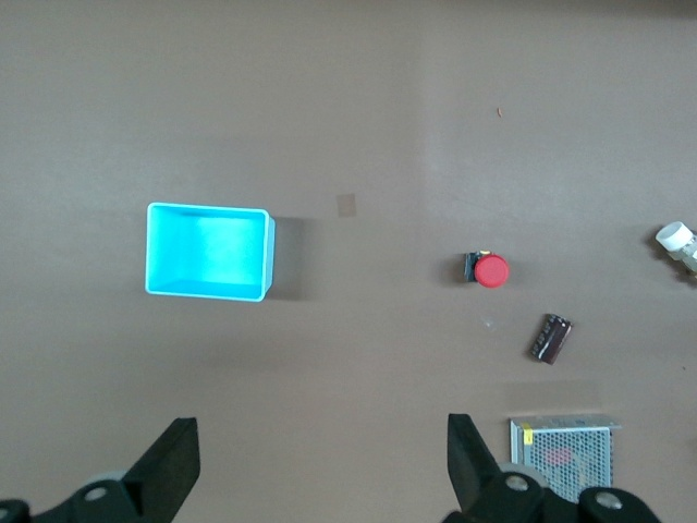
The depth of the red button is 19 in.
